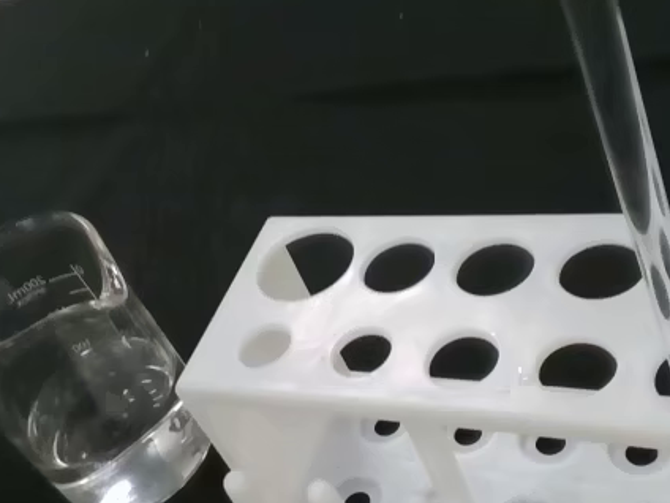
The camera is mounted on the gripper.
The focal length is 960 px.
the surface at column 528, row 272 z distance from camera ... 27 centimetres
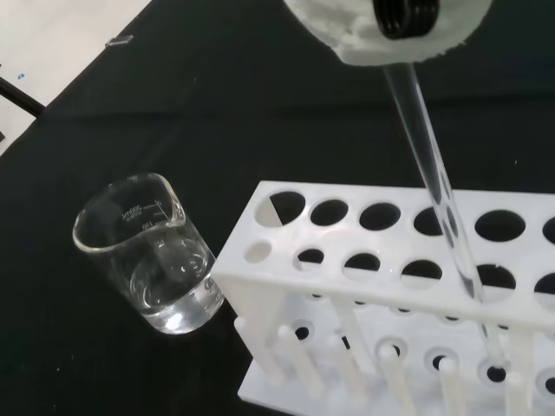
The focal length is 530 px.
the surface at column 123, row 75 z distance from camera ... 72 centimetres
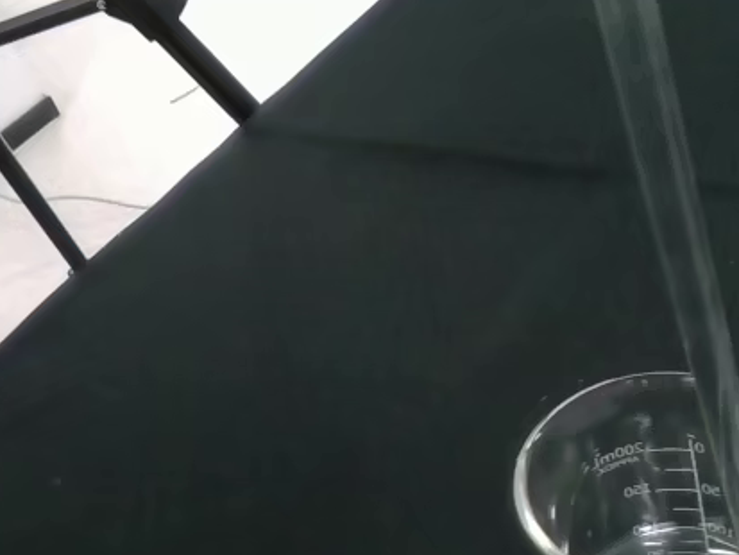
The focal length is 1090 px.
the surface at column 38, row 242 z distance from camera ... 221 centimetres
